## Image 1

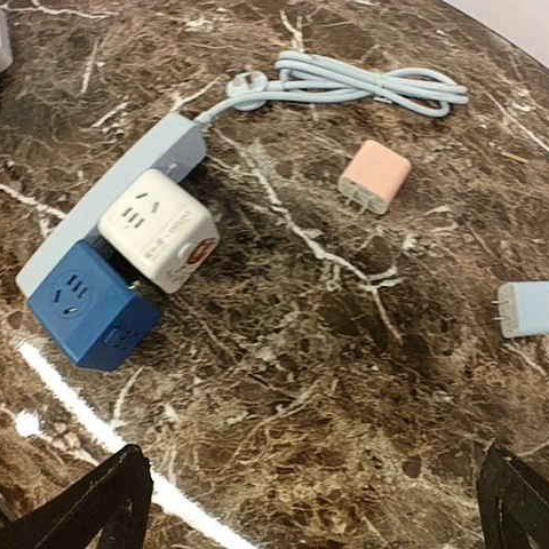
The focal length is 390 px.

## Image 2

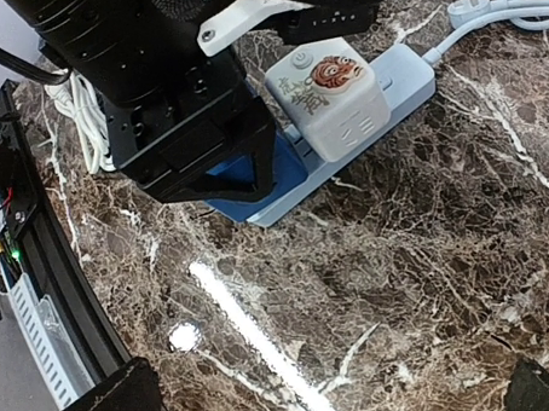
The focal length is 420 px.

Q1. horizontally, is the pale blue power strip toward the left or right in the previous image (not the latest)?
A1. left

